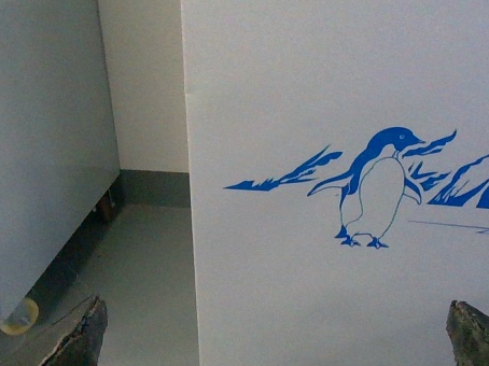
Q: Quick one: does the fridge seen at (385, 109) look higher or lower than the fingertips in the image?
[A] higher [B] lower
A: A
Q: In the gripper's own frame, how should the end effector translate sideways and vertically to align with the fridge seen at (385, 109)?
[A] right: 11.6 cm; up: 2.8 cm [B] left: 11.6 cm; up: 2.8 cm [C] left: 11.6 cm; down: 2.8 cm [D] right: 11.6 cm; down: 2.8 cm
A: D
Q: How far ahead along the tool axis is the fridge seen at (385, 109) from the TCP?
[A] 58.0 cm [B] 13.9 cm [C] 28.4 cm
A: C
